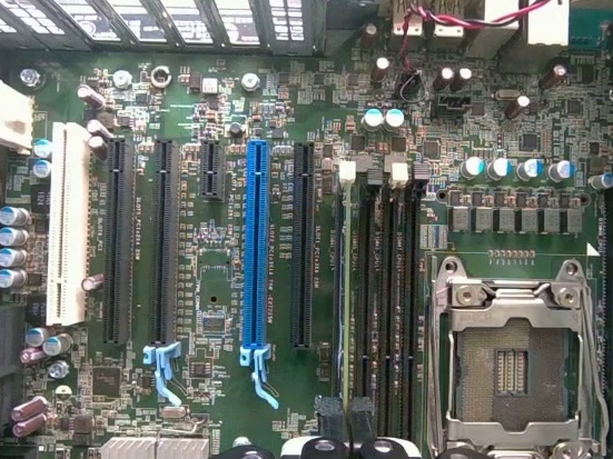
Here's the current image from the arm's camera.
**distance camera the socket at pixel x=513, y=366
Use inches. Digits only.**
7.5

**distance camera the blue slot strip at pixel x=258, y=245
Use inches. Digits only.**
7.6

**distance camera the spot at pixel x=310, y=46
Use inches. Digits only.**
7.7

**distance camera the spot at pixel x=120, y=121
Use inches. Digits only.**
8.0

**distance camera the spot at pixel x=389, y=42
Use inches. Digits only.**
7.8

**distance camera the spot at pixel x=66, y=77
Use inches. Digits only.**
8.1

